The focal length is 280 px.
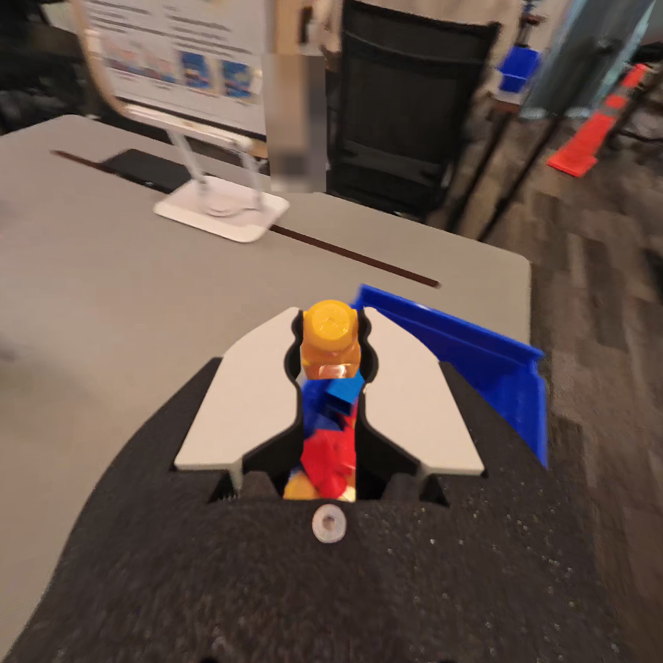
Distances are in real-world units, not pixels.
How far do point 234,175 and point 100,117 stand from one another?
239.8cm

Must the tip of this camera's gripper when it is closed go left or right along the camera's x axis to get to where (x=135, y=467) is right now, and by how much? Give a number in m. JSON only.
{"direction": "left", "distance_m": 0.043}

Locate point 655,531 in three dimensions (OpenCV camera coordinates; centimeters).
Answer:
(110.3, 68.2, 94.6)

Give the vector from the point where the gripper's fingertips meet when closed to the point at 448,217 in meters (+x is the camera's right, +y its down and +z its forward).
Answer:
(0.816, -0.783, 1.793)

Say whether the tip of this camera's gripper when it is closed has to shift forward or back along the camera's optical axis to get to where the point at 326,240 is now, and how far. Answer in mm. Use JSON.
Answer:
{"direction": "forward", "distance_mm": 395}

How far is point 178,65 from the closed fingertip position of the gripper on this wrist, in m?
0.472

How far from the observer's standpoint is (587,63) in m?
0.693

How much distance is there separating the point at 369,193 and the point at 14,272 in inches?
46.34

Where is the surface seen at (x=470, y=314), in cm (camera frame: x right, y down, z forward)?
(23.0, -2.8, 46.0)

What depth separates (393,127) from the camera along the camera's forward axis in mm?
1019

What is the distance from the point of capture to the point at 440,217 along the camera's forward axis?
6.398ft

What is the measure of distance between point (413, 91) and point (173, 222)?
34.36 inches

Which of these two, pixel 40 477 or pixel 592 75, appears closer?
pixel 40 477

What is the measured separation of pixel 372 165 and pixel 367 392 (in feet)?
4.258

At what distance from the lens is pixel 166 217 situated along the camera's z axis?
0.535 meters

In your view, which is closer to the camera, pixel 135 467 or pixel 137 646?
pixel 137 646

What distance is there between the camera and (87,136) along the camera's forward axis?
2.280 feet

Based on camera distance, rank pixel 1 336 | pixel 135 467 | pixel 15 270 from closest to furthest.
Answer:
1. pixel 135 467
2. pixel 1 336
3. pixel 15 270

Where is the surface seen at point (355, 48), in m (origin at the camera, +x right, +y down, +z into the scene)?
(0.073, -0.867, 0.853)

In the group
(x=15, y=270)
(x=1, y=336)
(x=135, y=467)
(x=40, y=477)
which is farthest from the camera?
(x=15, y=270)

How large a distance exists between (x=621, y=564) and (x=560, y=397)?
0.560 metres

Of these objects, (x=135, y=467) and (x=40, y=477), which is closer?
(x=135, y=467)

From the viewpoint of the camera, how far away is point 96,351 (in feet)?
1.207

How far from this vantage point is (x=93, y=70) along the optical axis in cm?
42.9

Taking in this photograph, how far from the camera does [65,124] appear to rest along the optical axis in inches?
28.53

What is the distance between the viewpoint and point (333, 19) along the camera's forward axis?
0.947 meters

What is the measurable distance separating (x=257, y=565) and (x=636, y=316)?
2249 millimetres
